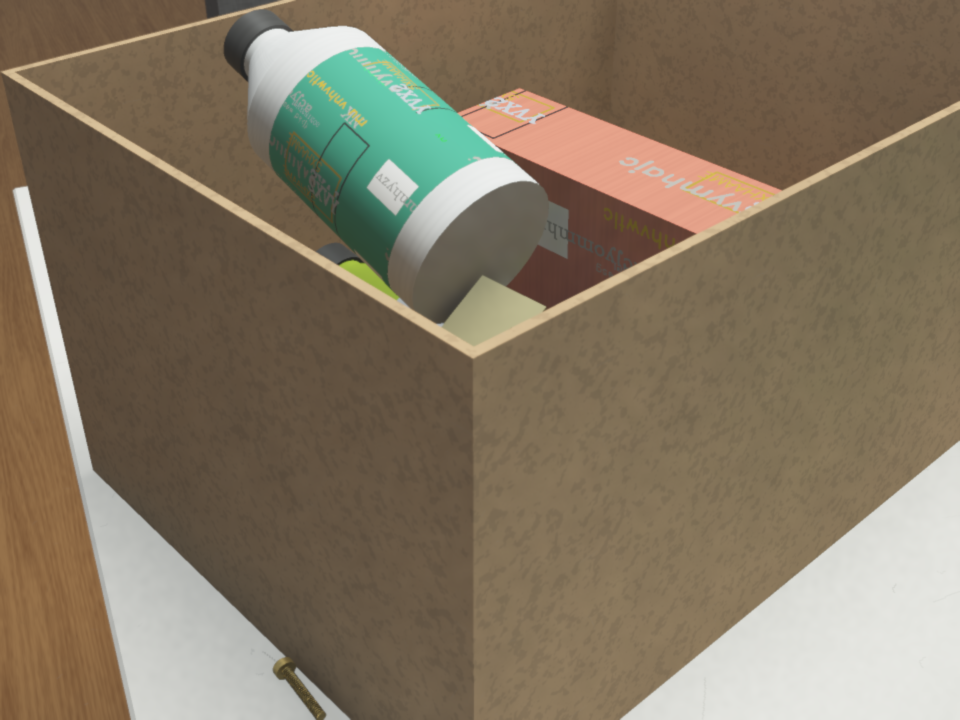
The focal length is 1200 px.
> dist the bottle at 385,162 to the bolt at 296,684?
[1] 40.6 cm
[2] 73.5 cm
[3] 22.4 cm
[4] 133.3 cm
3
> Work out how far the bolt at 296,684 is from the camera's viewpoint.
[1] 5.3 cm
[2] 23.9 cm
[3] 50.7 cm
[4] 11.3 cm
3
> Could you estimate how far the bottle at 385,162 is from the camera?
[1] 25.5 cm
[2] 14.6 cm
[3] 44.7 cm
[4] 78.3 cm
3
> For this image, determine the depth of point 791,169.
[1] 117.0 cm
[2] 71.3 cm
2
